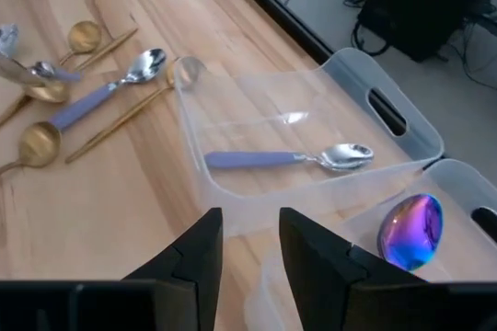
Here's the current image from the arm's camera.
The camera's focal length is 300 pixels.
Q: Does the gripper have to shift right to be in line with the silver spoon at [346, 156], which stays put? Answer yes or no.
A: yes
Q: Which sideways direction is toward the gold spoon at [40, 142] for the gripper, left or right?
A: left
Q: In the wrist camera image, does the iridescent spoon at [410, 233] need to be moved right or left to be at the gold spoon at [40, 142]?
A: left
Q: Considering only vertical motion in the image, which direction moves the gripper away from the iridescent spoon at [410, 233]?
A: up
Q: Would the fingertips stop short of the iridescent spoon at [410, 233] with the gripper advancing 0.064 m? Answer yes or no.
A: yes
